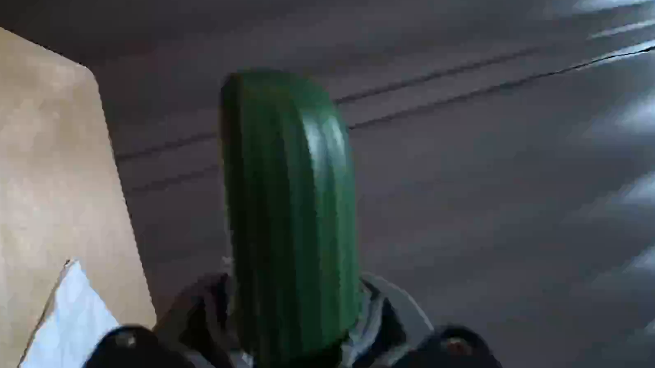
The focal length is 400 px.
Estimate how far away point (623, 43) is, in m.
1.101
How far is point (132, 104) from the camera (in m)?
1.042
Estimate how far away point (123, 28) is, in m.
1.040
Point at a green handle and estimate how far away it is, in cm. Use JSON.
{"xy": [285, 141], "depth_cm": 8.0}
